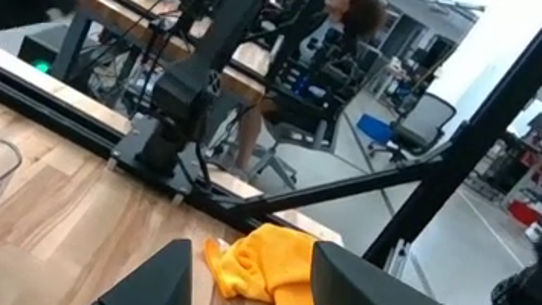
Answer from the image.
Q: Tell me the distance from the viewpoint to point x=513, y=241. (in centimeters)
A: 526.3
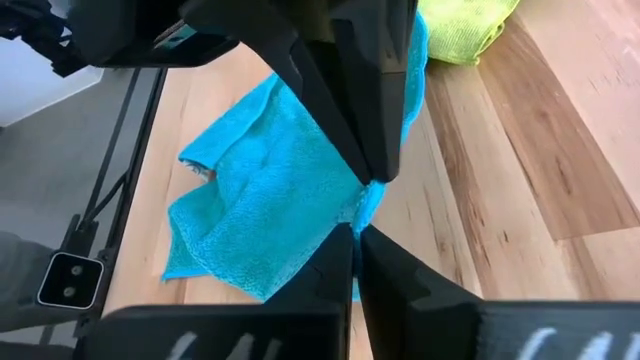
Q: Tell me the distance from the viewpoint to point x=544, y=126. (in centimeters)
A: 21.1
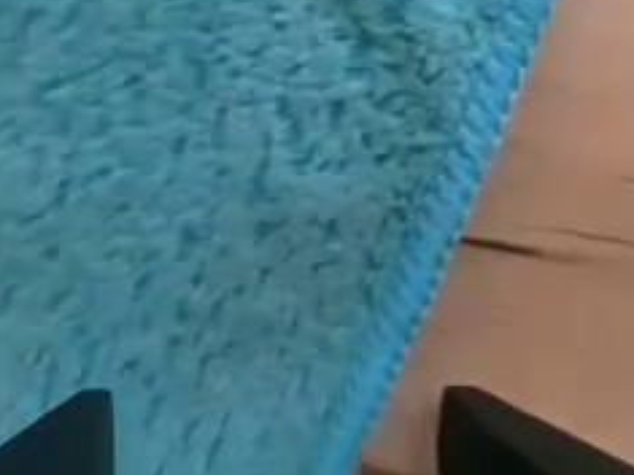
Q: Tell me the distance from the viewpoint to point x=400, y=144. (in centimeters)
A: 10.6
